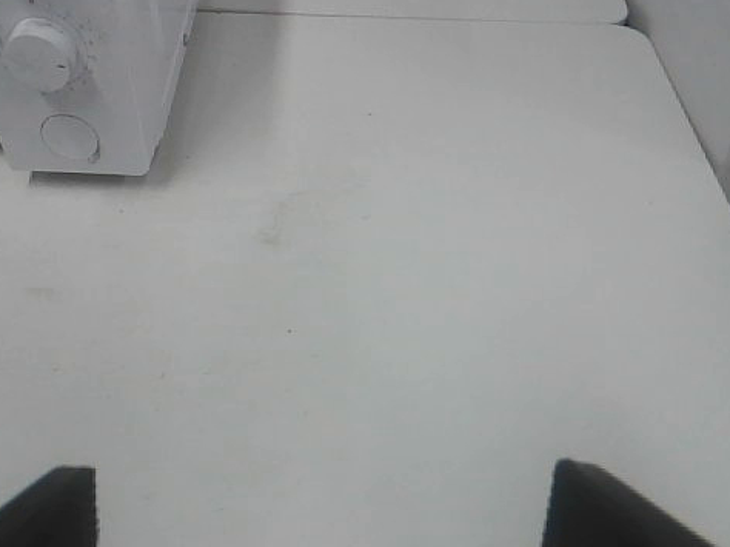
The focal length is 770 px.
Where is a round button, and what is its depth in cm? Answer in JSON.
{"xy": [39, 50], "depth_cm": 42.4}
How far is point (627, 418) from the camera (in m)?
0.41
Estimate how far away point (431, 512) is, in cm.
37.0
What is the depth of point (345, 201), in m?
0.52
